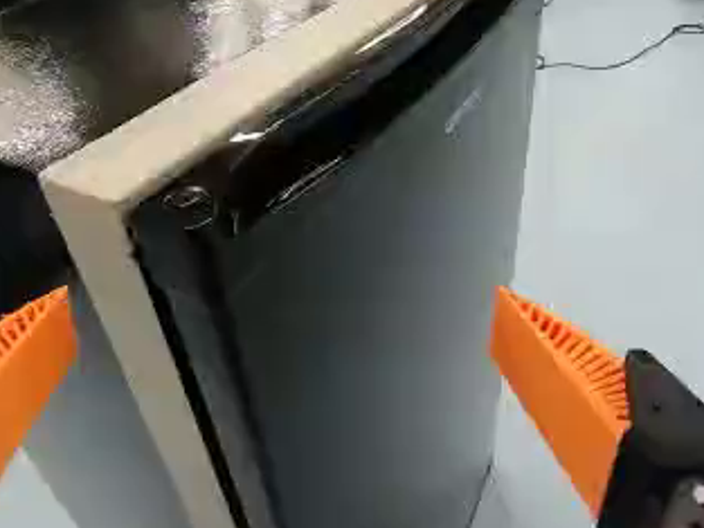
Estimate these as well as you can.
Is the spot at (489, 207) more in the foreground than the spot at (574, 90)? Answer: yes
Quick one: depth of the spot at (115, 79)? [cm] Leave out the unit. Answer: 26.4
please estimate depth for the spot at (594, 64)
[cm] Leave out the unit. Answer: 223.3
I'd like to know how much farther the spot at (657, 104) is than the spot at (55, 160) from where the camera is. [cm] Leave out the unit. Answer: 171.8
